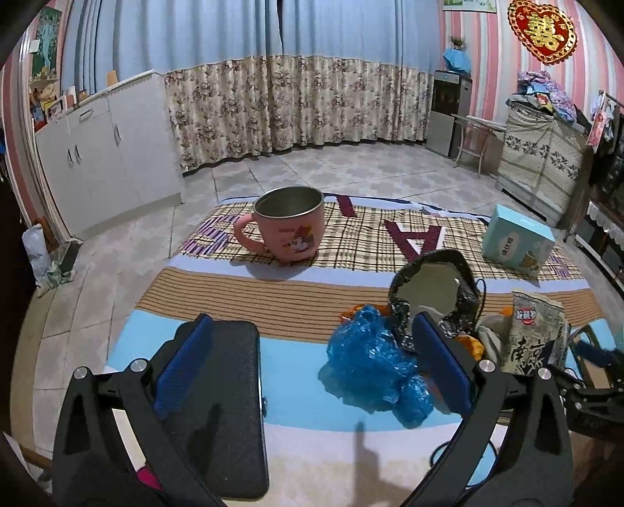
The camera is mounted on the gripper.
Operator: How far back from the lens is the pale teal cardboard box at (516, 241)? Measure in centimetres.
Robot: approximately 24.7 cm
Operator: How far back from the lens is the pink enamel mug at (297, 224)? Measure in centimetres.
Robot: approximately 24.0 cm
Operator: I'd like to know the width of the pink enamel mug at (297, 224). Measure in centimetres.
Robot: approximately 10.2 cm
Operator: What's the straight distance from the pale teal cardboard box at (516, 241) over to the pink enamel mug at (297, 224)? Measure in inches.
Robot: approximately 11.9 in
